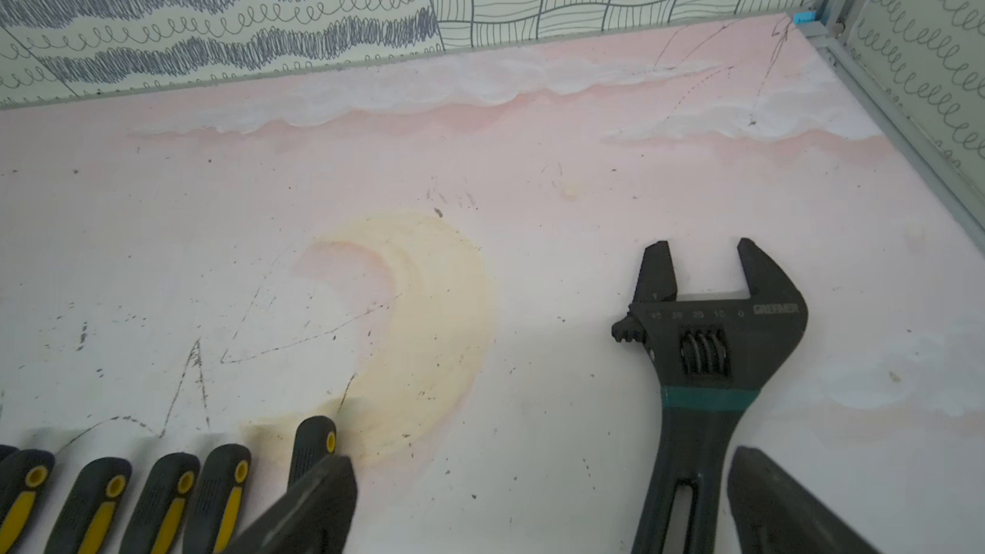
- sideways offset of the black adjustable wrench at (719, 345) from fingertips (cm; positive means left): -8.5
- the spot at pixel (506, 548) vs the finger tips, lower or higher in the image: lower
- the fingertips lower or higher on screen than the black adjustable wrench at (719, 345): lower
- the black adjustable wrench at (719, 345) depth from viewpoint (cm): 18.9
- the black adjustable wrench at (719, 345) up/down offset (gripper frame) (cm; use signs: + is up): -3.6
